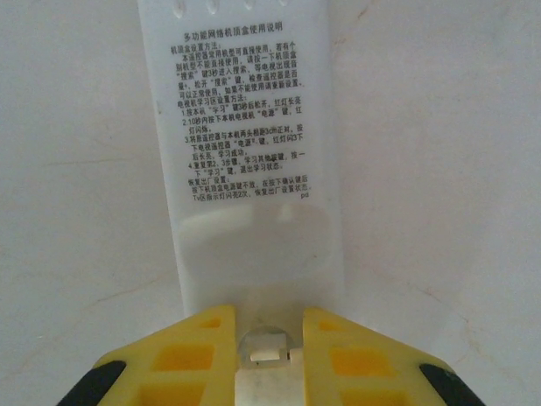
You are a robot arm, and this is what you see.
1. Estimate the extra distance from the camera to the spot at <509, 238> compared with the spot at <296, 118>. Use cm.
2.4
2. The spot at <445, 100> or the spot at <395, 351>: which one is nearer the camera?
spot at <395, 351>
3. how about the spot at <27, 26>, is it farther than 6cm from the camera
Answer yes or no.
yes
4. Please verify whether the lens is less than 4cm from the spot at <301, 175>. Answer yes or no.
no
